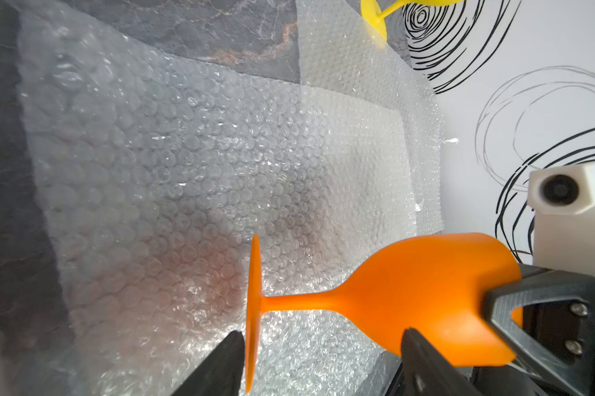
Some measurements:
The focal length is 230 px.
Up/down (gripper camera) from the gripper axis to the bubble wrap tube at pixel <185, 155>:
up
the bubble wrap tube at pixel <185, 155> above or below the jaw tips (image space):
above
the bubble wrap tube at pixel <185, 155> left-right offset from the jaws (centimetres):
8.2 left
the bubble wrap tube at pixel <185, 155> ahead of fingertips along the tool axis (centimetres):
7.4
